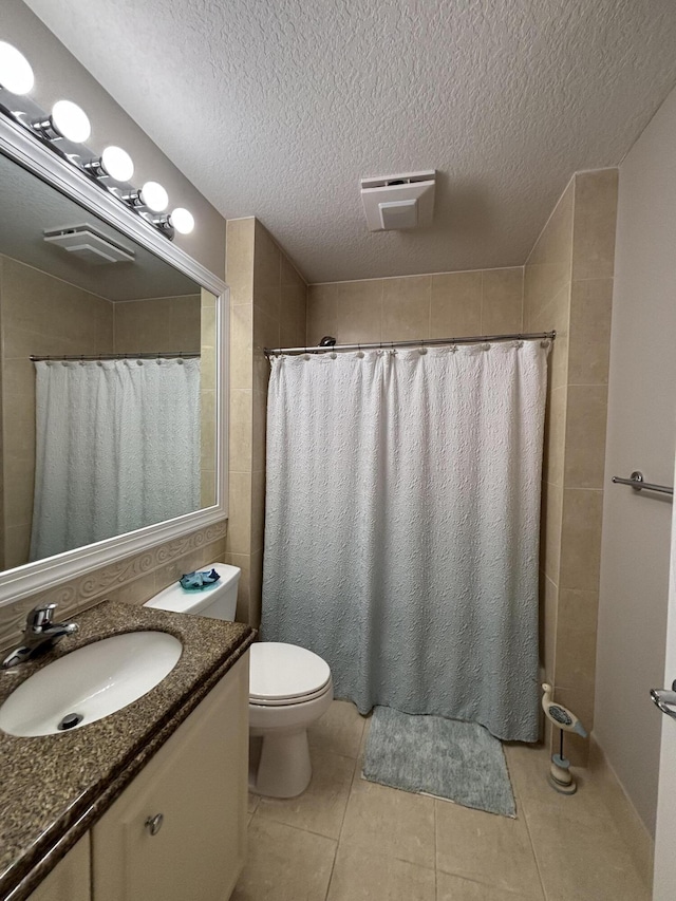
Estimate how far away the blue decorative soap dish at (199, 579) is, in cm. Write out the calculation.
Endpoints: (180, 585), (220, 576)
Actual size ≈ 16.2 cm
Size in pixels = sqrt((220 - 180)^2 + (585 - 576)^2) = 41 px
Focal length ≈ 340 px
Depth = focal length * actual size / size in pixels = 340 * 16.2 / 41 = 134.3 cm
